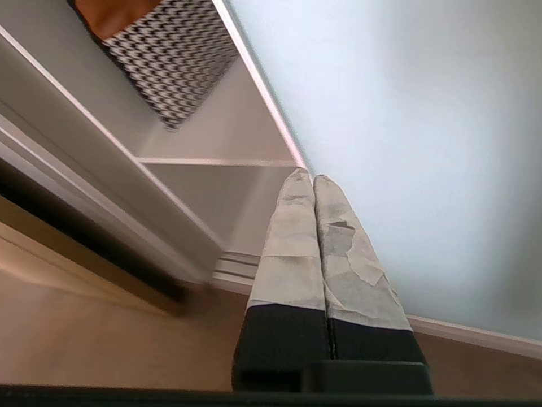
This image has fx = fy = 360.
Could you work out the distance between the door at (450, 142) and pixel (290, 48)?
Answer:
I'd say 18.5 centimeters.
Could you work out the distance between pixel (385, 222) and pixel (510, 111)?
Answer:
I'd say 24.0 centimeters.
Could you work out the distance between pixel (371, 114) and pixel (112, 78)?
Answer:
I'd say 57.8 centimeters.
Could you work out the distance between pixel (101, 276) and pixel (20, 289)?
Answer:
I'd say 99.4 centimeters.
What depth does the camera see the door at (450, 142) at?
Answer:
The depth is 36.4 centimeters.
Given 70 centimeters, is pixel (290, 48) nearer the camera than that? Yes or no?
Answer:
yes
